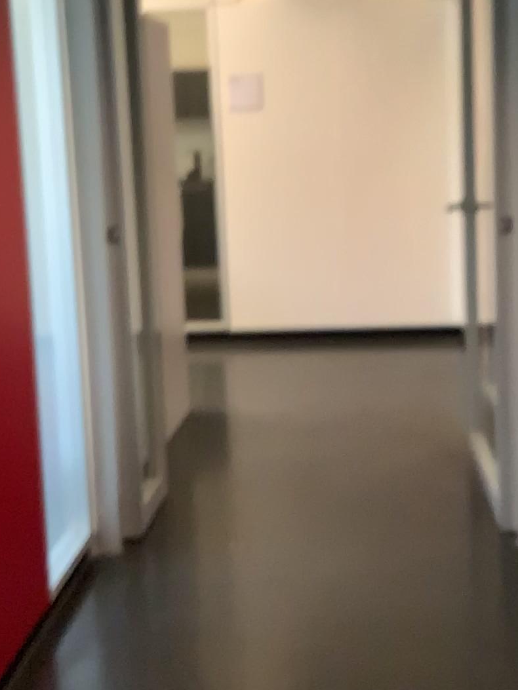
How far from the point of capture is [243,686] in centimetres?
281

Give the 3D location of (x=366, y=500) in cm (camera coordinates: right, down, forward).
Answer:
(40, 58, 403)

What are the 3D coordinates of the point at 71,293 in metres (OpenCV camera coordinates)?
(-0.61, -0.17, 3.54)

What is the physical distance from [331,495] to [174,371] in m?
1.05

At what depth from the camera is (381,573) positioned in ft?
11.2

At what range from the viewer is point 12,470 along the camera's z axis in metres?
2.89

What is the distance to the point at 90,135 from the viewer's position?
358 centimetres

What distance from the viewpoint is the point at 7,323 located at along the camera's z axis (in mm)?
2869

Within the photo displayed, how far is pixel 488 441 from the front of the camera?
3.87 m

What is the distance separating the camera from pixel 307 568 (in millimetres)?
3468

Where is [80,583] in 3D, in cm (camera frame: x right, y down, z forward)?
(-55, 73, 343)

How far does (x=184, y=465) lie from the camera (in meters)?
4.51

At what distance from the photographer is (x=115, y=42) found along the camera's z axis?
12.1ft
